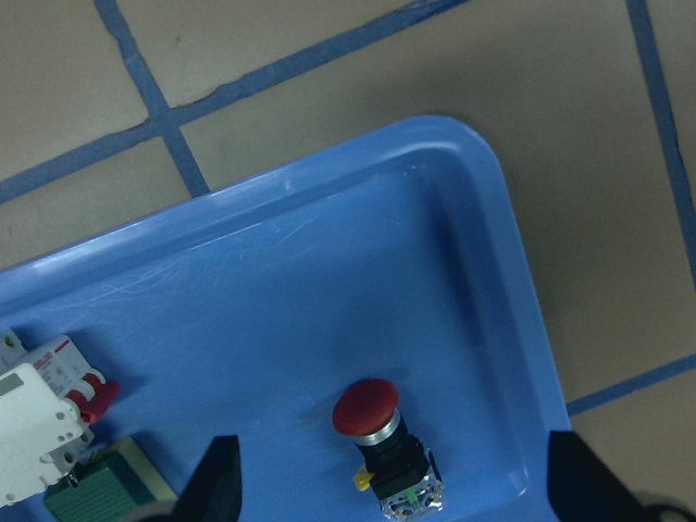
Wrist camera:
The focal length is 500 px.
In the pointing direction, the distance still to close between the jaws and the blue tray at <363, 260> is 117 mm.
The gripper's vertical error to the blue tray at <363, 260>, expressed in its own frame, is 46 mm up.
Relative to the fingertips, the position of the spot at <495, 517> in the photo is lower.
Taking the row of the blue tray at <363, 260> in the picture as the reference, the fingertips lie below it.
